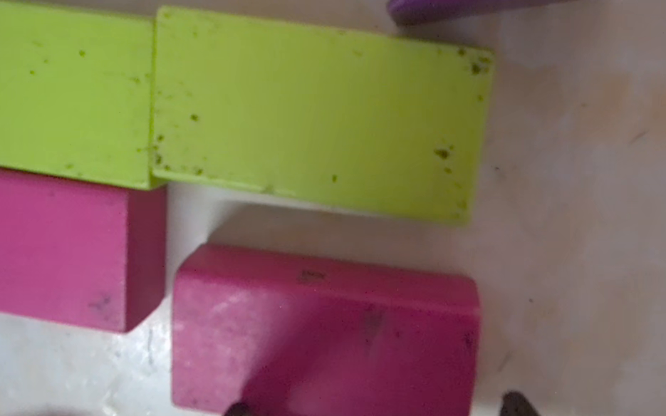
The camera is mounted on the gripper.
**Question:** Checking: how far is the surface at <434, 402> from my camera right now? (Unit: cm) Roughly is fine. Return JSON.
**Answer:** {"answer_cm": 9}

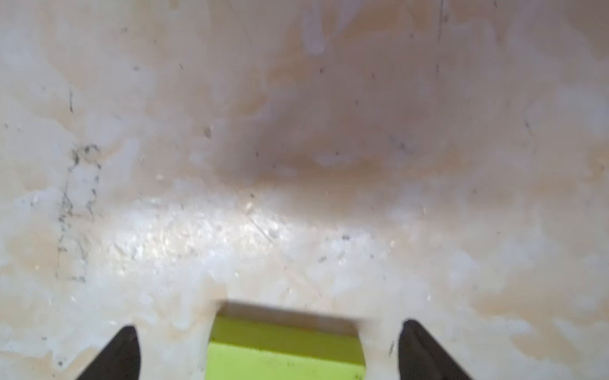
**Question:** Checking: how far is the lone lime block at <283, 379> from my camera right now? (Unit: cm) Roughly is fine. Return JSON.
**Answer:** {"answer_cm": 15}

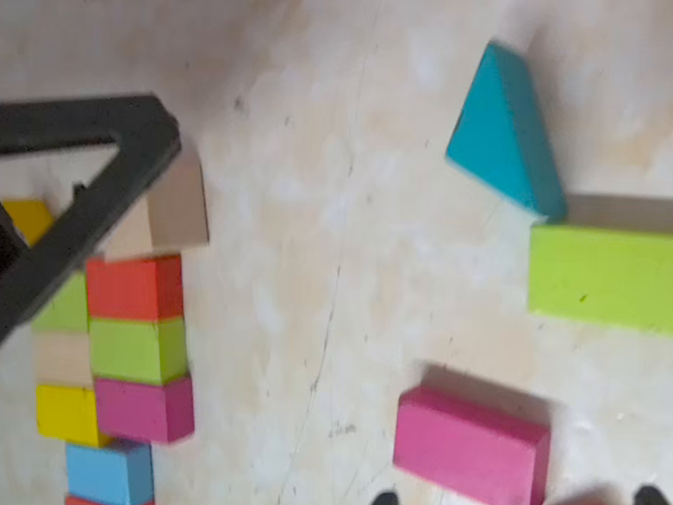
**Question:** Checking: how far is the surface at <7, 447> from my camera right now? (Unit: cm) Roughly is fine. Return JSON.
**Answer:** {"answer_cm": 48}

